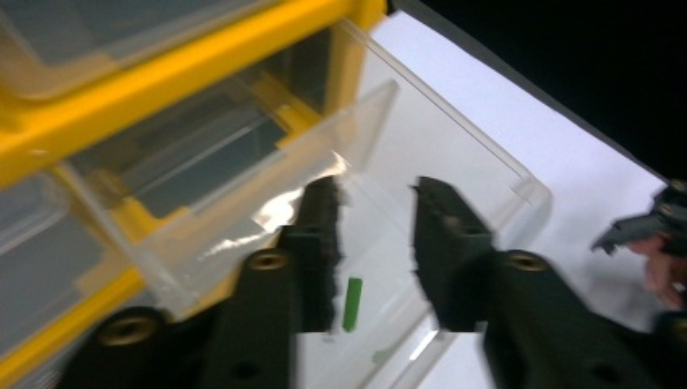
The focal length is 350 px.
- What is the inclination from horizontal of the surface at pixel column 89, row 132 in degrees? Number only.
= 85
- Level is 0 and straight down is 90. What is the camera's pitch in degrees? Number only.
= 60
